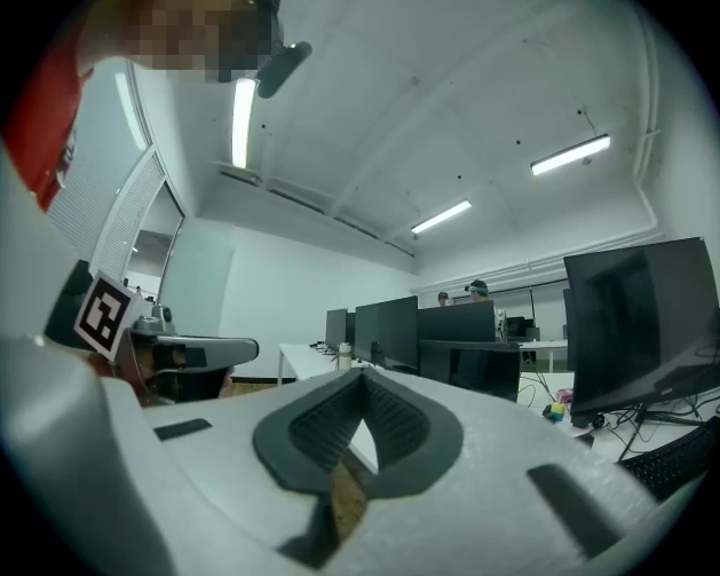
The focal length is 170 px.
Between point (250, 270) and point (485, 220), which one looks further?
point (485, 220)

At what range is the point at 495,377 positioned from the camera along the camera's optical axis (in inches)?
20.82

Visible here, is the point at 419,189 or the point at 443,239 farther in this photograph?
the point at 443,239

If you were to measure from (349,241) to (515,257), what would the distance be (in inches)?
137.26

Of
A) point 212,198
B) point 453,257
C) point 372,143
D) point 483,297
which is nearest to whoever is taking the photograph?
point 483,297

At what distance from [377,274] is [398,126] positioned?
3019 mm

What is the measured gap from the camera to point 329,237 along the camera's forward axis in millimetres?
3673

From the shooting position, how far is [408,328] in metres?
0.77

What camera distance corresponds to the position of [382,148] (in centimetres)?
201.8

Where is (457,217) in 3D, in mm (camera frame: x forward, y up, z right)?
(3314, 1555, 2133)

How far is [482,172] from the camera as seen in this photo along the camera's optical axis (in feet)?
7.02

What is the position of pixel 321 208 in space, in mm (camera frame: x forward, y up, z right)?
(3745, 1835, -910)

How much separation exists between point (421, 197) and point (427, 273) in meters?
2.09

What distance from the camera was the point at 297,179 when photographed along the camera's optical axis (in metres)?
2.89

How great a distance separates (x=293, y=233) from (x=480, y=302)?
3.35 m

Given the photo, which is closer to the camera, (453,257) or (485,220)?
(485,220)

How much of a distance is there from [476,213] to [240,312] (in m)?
4.87

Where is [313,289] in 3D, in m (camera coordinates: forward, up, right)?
(3.231, -0.023, -0.897)

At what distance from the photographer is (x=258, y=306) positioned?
2636 millimetres

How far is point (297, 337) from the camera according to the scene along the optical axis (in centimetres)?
287.8

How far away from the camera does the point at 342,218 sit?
4004 mm

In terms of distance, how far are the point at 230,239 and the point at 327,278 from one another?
6.429 ft

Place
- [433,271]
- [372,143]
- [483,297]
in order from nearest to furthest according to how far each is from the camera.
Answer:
[483,297], [372,143], [433,271]
